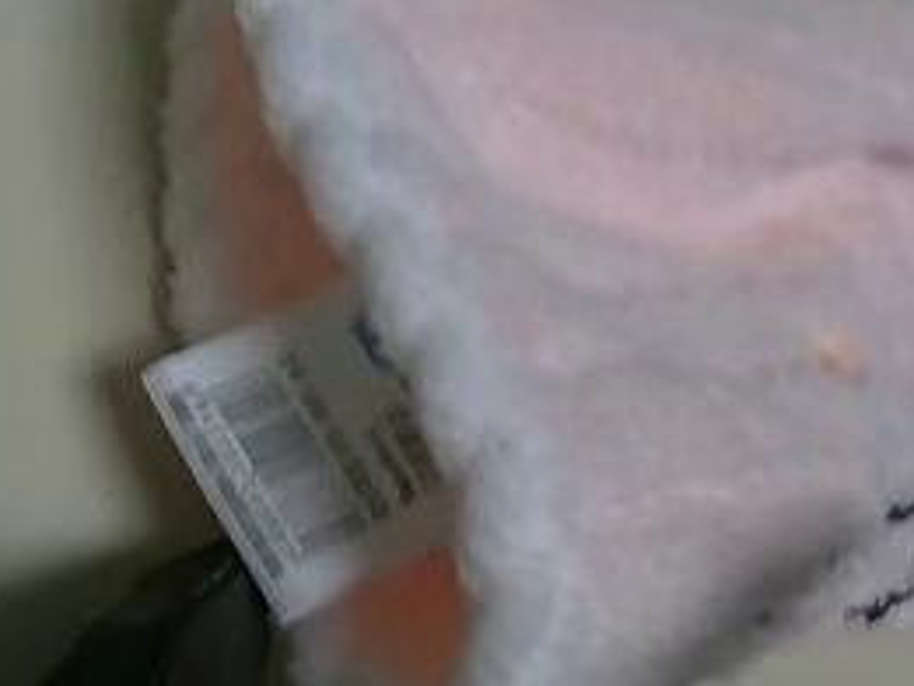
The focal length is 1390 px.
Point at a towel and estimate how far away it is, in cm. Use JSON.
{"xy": [583, 120], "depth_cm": 14.6}
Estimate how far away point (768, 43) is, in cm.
15.9
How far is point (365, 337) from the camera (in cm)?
12.3
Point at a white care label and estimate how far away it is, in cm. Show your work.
Location: (285, 414)
Edges: (245, 330), (373, 571)
Size in the image = sqrt((373 - 245)^2 + (571 - 330)^2) = 273 px
Actual size: about 2.3 cm
Distance = focal length * actual size / size in the image = 1390 * 2.3 / 273 = 11.7 cm
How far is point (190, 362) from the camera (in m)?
0.116
